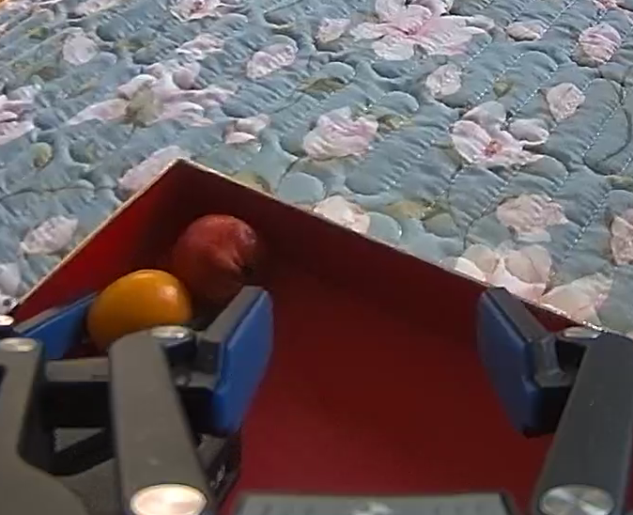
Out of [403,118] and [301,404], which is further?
[403,118]

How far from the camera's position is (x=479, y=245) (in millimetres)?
264

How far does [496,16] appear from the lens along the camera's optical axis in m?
0.357

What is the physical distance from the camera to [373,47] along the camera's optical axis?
1.145 feet

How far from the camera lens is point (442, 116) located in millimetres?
311

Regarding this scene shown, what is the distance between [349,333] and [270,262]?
1.68 inches

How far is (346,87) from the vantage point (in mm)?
332

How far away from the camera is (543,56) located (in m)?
0.332

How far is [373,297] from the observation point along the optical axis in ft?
0.791

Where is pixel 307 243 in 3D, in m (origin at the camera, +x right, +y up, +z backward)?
(-0.003, 0.005, -0.247)

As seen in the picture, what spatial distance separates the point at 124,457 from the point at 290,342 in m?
0.171

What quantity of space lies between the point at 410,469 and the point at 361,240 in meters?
0.076

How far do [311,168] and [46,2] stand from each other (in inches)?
9.77

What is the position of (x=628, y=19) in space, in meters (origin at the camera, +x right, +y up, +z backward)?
(0.174, 0.129, -0.345)

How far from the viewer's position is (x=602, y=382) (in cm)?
8.3

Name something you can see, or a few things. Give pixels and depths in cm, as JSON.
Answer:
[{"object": "flowered quilt", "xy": [457, 44], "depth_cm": 34.5}, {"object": "orange", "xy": [139, 304], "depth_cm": 20.4}, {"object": "apple", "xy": [218, 257], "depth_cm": 24.2}]

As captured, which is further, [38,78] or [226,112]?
[38,78]
